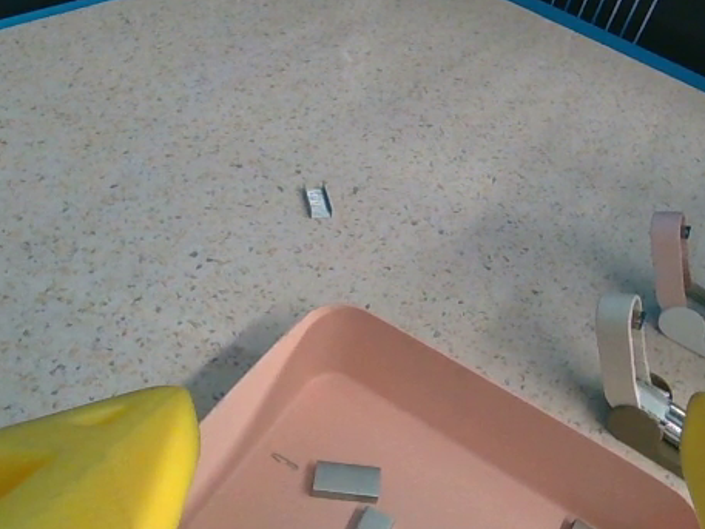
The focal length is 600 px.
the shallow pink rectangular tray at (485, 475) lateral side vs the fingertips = right
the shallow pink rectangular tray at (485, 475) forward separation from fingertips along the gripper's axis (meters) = 0.112
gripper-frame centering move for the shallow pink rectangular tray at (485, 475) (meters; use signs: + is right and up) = [0.021, -0.151]
